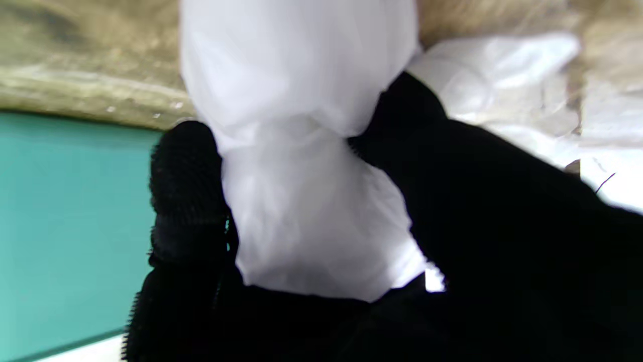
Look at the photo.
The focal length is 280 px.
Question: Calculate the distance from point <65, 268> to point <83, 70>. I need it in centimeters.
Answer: approximately 13.9 centimeters

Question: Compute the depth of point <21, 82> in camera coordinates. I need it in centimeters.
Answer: approximately 11.4 centimeters

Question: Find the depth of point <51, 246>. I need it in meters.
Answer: approximately 0.168 meters

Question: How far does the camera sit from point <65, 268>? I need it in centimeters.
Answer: approximately 17.1 centimeters

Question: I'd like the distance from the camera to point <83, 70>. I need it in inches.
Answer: approximately 4.0 inches

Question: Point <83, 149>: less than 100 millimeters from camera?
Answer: no

